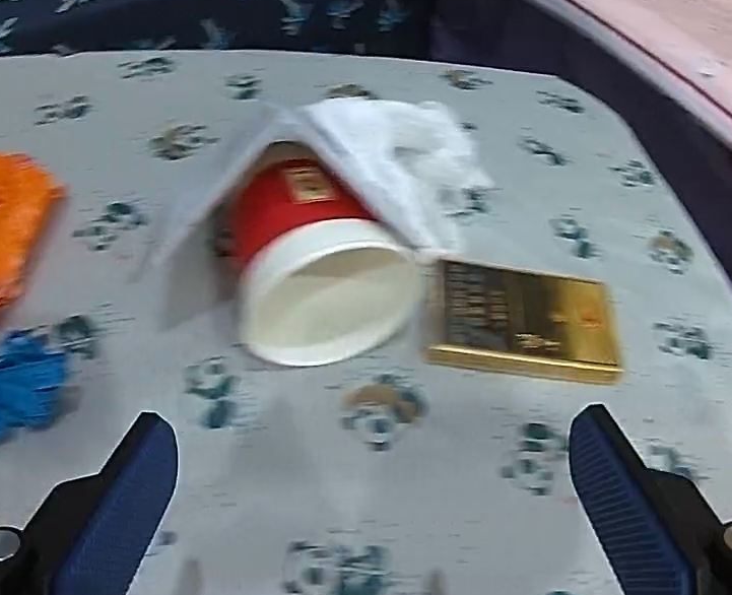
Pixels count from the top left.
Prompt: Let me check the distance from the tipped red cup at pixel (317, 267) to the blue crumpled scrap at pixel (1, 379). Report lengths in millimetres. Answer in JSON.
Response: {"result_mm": 133}

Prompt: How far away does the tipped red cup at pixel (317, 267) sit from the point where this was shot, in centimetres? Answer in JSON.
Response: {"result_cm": 23.3}

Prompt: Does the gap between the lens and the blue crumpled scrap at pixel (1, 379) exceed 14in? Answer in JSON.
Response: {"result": false}

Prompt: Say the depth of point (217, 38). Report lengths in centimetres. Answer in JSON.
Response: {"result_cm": 61.8}

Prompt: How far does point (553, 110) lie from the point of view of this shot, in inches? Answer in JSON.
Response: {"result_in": 17.4}

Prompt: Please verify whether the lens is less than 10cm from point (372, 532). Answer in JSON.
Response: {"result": false}

